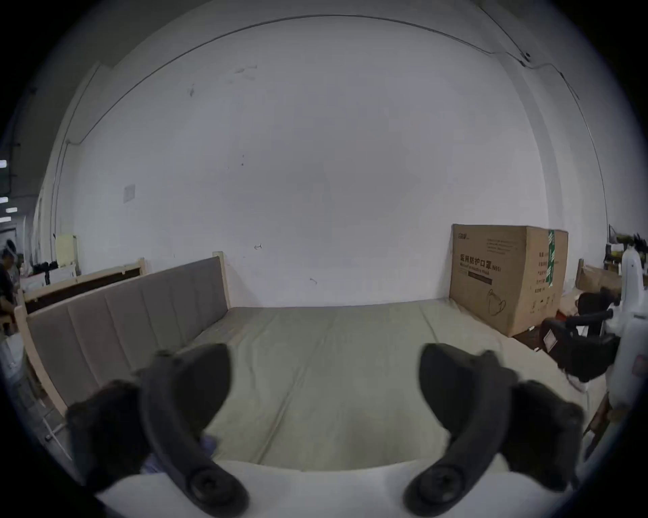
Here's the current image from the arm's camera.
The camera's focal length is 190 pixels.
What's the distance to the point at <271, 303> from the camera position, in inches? Roughly 46.1 in from the viewpoint.
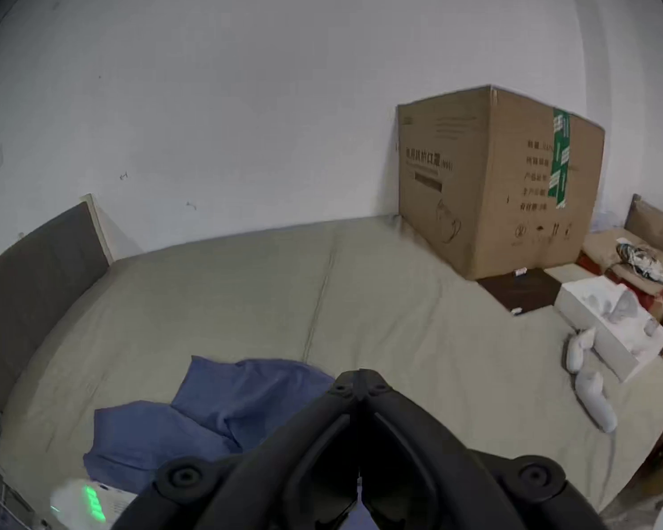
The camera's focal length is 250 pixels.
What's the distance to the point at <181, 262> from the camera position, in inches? Roughly 34.0 in from the viewpoint.
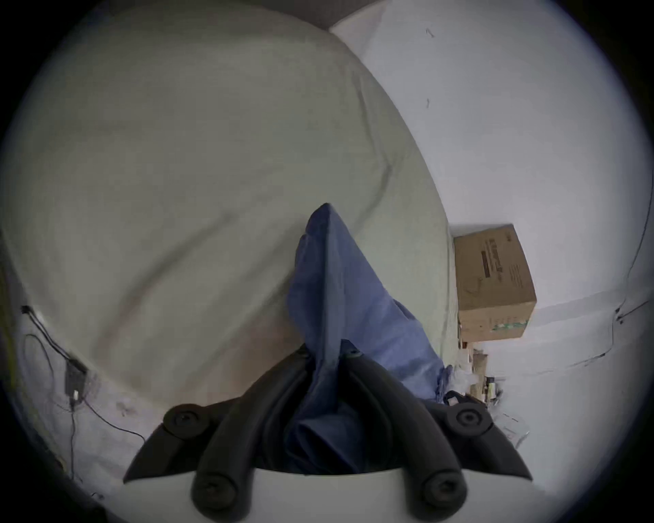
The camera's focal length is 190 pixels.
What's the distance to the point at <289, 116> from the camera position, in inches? Roughly 6.0 in from the viewpoint.
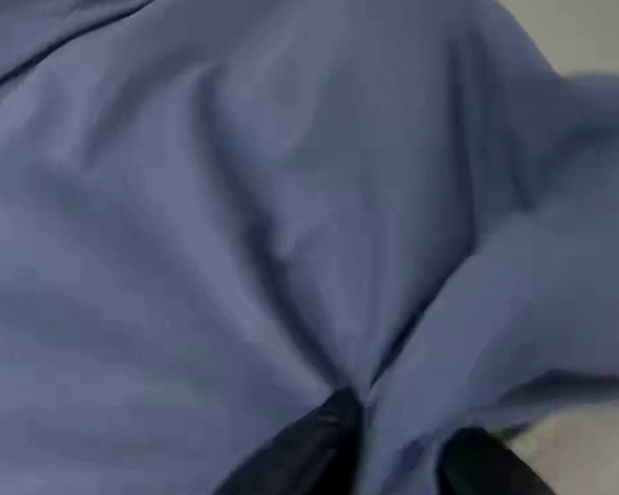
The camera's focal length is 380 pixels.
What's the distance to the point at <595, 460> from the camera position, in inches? Roughly 4.0 in from the viewpoint.
